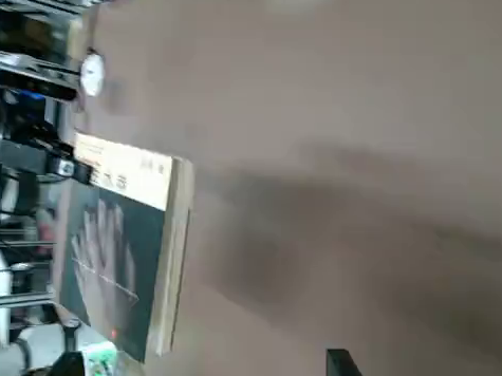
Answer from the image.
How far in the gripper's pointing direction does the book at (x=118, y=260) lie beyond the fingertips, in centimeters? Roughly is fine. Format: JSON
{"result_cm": 27}
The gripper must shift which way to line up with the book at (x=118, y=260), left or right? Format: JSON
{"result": "left"}
